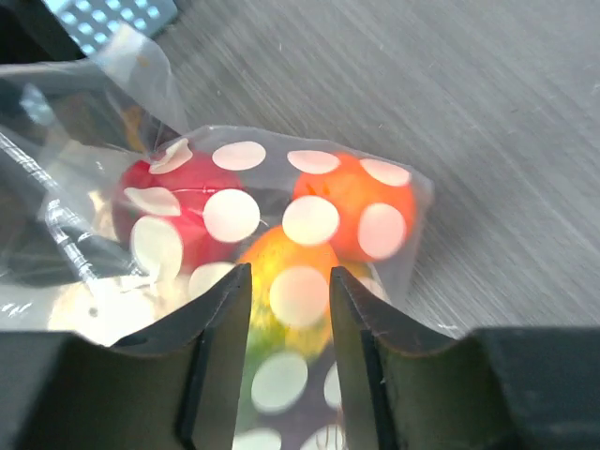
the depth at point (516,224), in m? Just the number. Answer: 0.253
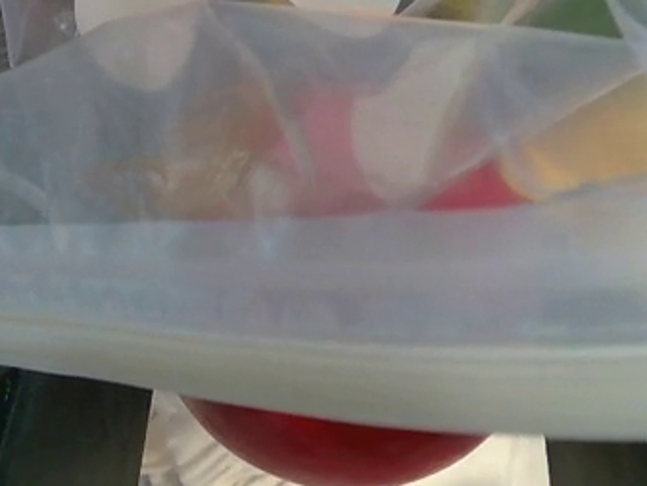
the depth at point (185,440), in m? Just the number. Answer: 0.200
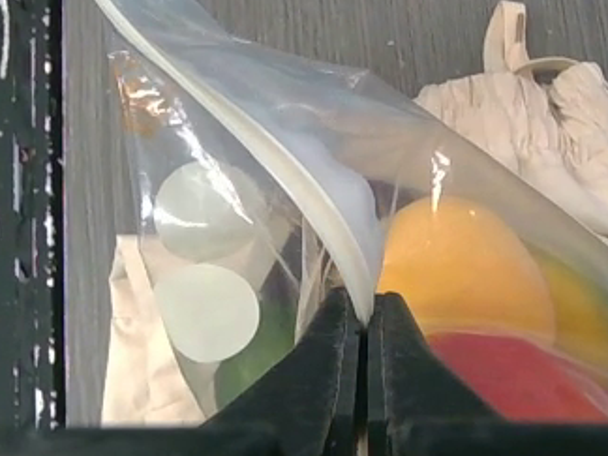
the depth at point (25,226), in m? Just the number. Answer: 0.388
